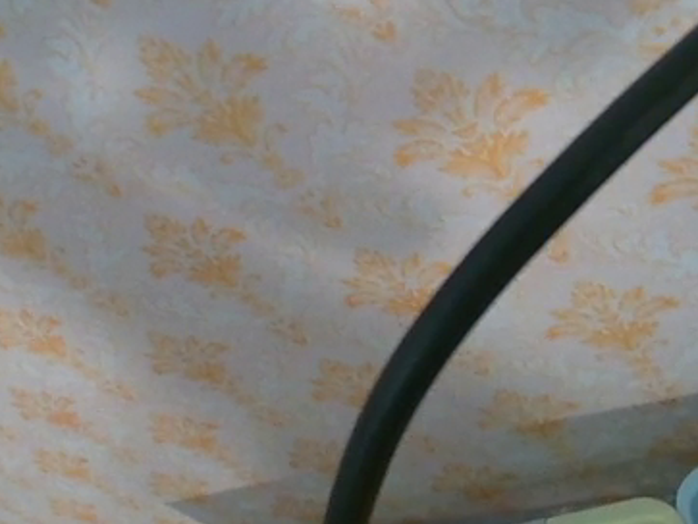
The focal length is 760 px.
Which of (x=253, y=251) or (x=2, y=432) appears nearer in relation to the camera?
(x=253, y=251)

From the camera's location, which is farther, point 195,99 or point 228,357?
point 228,357

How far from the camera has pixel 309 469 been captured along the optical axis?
19.69 inches

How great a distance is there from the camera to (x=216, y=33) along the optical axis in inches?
9.91

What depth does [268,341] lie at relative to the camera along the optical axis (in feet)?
1.283

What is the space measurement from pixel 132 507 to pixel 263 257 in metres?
0.371

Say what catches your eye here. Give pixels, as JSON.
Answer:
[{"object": "black cable", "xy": [483, 272]}]

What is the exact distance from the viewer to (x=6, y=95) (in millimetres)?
286

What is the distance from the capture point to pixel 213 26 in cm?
24.9

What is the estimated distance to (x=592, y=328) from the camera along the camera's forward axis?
1.123 feet

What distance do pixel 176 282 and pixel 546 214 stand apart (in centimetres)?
32.5

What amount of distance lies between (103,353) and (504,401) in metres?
0.225

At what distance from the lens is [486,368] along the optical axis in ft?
1.246

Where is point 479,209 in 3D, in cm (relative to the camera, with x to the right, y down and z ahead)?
(5.1, -2.0, 29.6)

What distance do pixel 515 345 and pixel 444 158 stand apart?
12.2cm

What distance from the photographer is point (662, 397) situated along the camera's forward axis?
1.232 ft

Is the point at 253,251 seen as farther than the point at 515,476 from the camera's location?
No

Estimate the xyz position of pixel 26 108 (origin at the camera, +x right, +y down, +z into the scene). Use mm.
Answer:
(-125, -59, 290)
